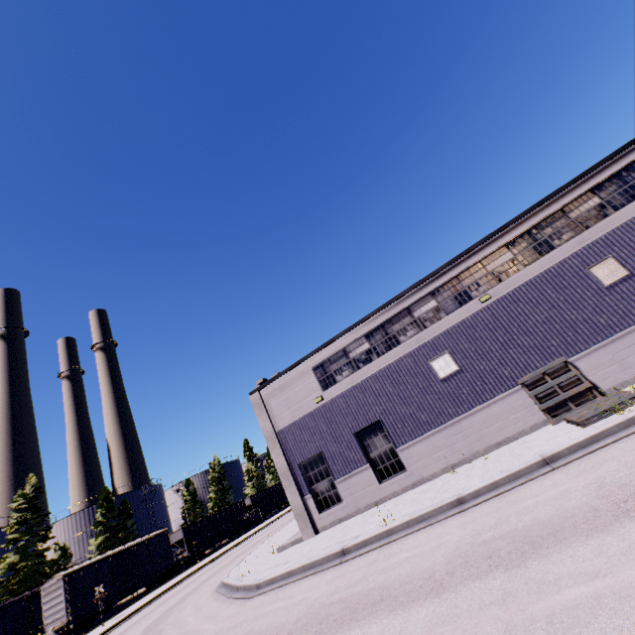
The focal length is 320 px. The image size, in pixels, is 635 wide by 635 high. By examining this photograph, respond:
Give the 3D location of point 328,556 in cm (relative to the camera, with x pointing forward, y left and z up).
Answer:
(1068, -38, -803)

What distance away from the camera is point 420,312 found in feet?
51.4

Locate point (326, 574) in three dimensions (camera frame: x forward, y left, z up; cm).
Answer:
(971, -29, -787)

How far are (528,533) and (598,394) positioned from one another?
28.2 ft

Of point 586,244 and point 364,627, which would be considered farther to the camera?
point 586,244

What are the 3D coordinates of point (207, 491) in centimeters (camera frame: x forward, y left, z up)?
(6662, 2301, -3654)

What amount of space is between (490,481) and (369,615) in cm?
517

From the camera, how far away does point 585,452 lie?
325 inches

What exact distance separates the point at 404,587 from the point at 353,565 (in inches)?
137

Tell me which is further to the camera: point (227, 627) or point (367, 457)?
point (367, 457)

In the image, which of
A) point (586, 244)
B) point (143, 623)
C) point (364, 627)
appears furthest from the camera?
point (143, 623)

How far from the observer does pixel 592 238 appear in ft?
43.2

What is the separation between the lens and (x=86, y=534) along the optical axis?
4672cm

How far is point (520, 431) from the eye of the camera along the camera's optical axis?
42.1 ft

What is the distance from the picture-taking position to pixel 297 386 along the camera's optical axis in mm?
17500

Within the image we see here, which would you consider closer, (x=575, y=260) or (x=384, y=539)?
(x=384, y=539)

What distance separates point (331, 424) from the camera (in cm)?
1622

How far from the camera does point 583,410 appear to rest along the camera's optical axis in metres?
10.7

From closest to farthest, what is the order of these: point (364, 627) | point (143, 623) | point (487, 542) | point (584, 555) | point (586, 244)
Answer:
point (584, 555) → point (364, 627) → point (487, 542) → point (586, 244) → point (143, 623)

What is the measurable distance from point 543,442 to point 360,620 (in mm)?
8137

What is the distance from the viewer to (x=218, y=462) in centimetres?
6359

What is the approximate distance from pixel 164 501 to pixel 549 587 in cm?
6817

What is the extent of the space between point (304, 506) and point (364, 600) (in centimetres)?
975
